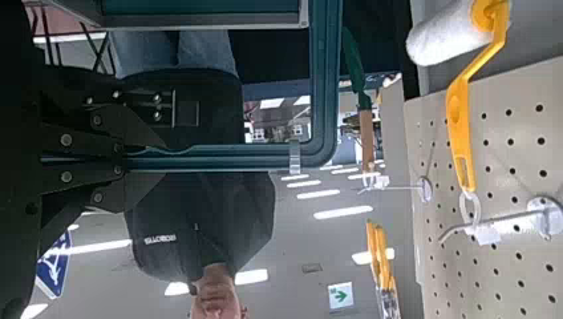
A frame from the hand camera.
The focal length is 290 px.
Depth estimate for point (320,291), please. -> 3.170 m
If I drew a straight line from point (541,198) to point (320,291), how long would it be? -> 3.236 m
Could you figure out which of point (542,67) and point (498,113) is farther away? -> point (498,113)
